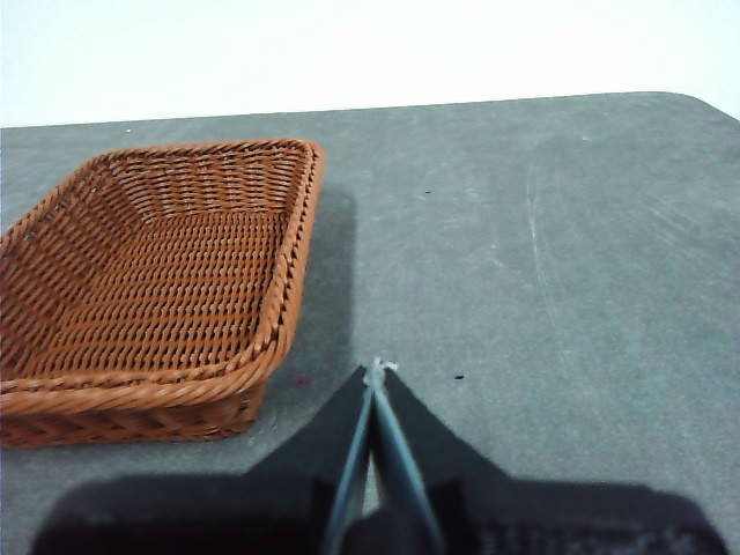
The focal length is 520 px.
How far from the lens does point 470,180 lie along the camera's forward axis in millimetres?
507

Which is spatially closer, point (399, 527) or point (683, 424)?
point (399, 527)

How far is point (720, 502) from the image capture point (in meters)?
0.23

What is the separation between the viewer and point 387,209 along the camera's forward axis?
1.532ft

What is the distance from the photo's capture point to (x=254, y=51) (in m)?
0.67

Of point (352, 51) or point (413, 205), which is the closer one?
point (413, 205)

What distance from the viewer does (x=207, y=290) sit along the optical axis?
356mm

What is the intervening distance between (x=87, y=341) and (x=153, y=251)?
10.5 cm

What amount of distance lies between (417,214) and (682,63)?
48.7 cm

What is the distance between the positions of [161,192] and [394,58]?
38.5 centimetres

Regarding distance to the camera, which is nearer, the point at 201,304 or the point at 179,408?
the point at 179,408

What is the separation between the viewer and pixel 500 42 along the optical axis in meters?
0.67

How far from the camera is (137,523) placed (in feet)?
0.17

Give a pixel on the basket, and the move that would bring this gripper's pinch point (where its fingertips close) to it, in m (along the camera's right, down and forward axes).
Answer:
(163, 290), offset (-0.147, -0.016, 0.223)

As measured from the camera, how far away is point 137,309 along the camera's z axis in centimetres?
34.1

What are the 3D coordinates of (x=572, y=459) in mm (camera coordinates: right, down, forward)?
(91, 87, 247)

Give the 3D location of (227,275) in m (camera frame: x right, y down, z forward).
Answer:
(-0.109, 0.000, 0.373)

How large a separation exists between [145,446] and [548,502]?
255 mm
